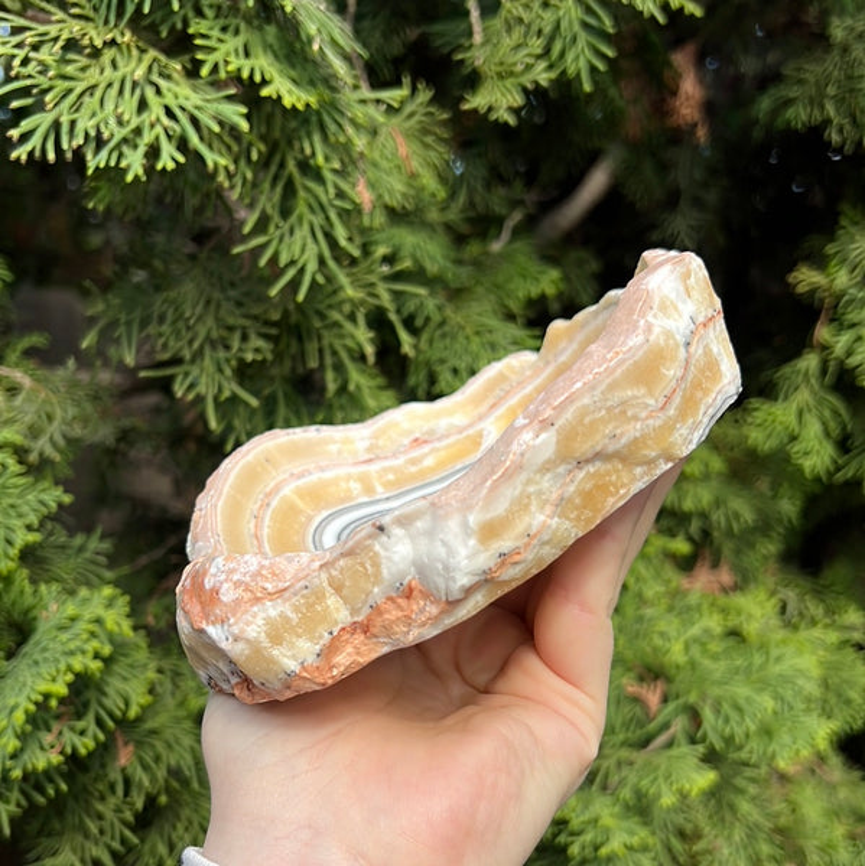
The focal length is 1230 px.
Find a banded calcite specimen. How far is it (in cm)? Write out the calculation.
Location: (446, 492)
Opposite edges: (182, 640), (724, 328)
Apparent size = √((724 − 182)² + (640 − 328)²) = 625 px
True size ≈ 13.5 cm
Distance = focal length × true size ÷ apparent size = 1230 × 13.5 ÷ 625 = 26.6 cm
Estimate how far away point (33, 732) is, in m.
0.358
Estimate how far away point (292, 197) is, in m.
0.379
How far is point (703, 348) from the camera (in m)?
0.269
